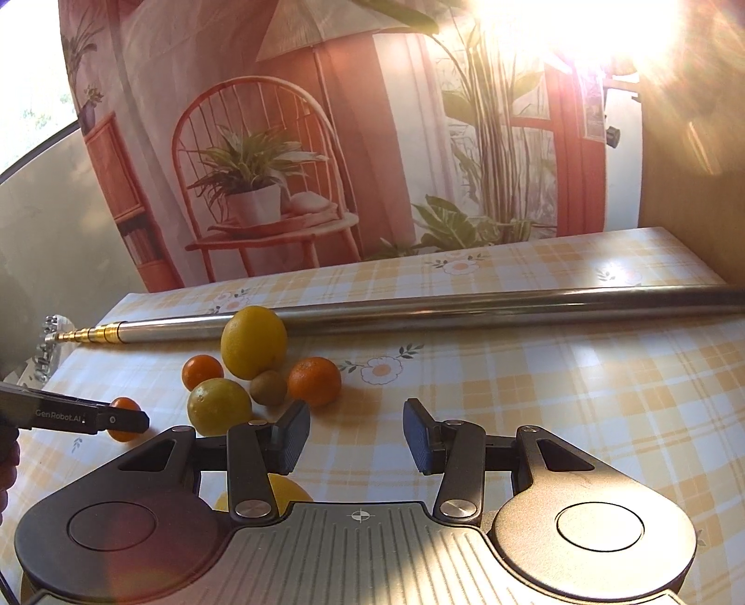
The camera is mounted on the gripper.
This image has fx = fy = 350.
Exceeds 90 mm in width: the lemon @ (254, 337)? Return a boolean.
False
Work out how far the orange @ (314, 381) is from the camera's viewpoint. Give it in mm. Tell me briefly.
Its depth is about 230 mm.
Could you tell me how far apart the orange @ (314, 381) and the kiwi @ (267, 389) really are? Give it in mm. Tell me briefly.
About 41 mm.
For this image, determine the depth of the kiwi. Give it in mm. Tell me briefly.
That's 245 mm.
